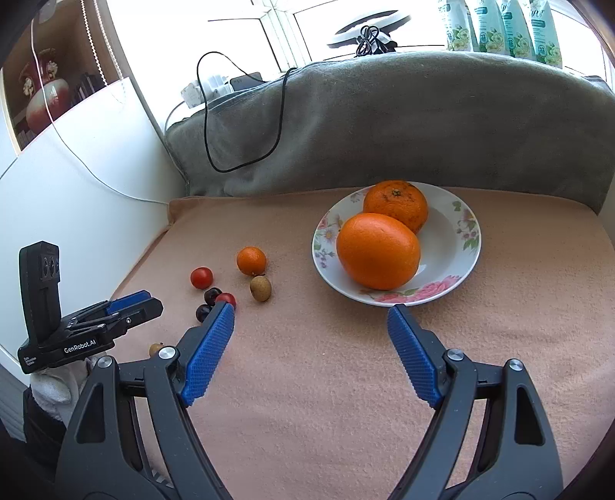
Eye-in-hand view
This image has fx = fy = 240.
Query: If a box is put right beside the small red tomato at (201, 278) on its left-hand side in the picture, is it horizontally closer to the orange at (379, 250) than the small red tomato at (201, 278) is? Answer in JSON.
Result: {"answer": "no"}
Query: If I want a cropped picture showing the small red tomato at (201, 278) without the orange at (379, 250), should I cut from the right or left side? Answer in JSON.
Result: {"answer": "right"}
Query: Using a camera frame where z increases straight out from the lens, is the z value of the orange at (379, 250) larger than that of the small red tomato at (201, 278)? Answer in JSON.
Result: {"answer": "no"}
